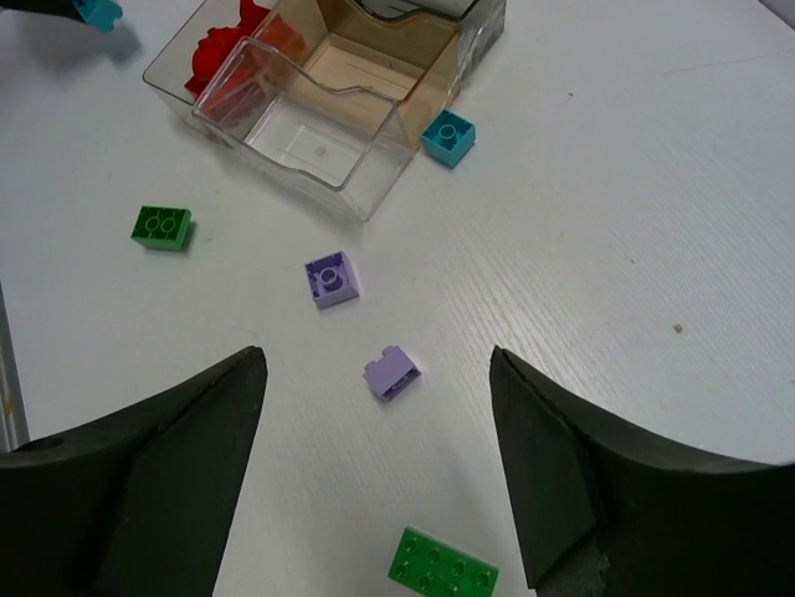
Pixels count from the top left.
| the smaller cyan brick @ 449,137 width, estimated | 3.7 cm. |
| d(the smaller cyan brick @ 449,137, the green brick @ 162,226) | 25.4 cm. |
| required jaw opening for the green brick @ 162,226 | 3.6 cm. |
